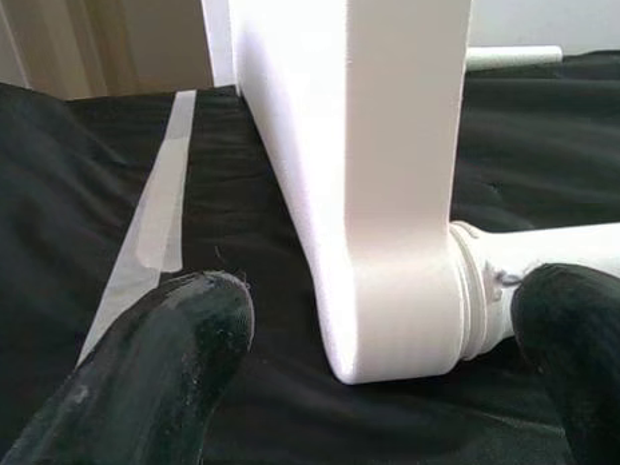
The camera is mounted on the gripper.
Q: Give me the range from the camera to the surface at x=177, y=385. I need it in inches. Number only.
A: 2.7
Q: How far is the surface at x=181, y=365 located from the surface at x=396, y=254 (inches)? Number only.
A: 4.5
Q: Which has the larger depth value, the surface at x=139, y=385 or the surface at x=350, y=67?
A: surface at x=350, y=67
Q: I'd like the distance from the camera to the surface at x=358, y=342. I need it in inches. Number only.
A: 6.7
Q: Please report the distance between the lens and the surface at x=181, y=365. I need it in inches. Number only.
A: 2.8
Q: Between the surface at x=161, y=374 and the surface at x=396, y=254, what's closest to the camera?
A: surface at x=161, y=374
Q: Please give distance of the surface at x=177, y=385 from the surface at x=161, y=374. I need it in inches. Number only.
A: 0.1
Q: Between the surface at x=358, y=342 and the surface at x=139, y=385, what's the distance (inches)? Number only.
A: 4.5
